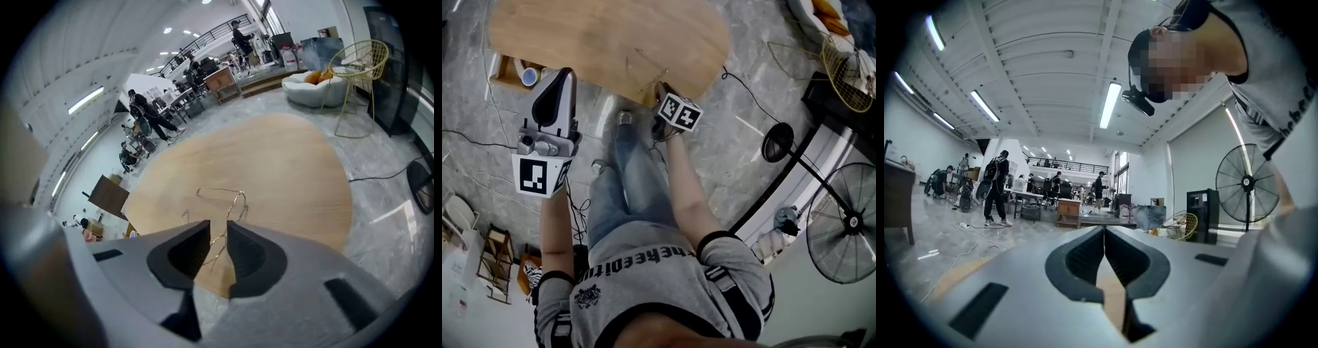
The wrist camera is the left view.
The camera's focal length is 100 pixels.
the table at pixel 285,163 z distance from camera: 19 cm
spatial distance point 291,188 to point 221,131: 35 cm
range to point 293,112: 91 cm
point 182,124–the table at pixel 285,163 distance: 363 cm
point 291,188 z-depth: 16 cm
camera depth of point 221,131: 42 cm
sensor-to-point 200,161 distance: 36 cm
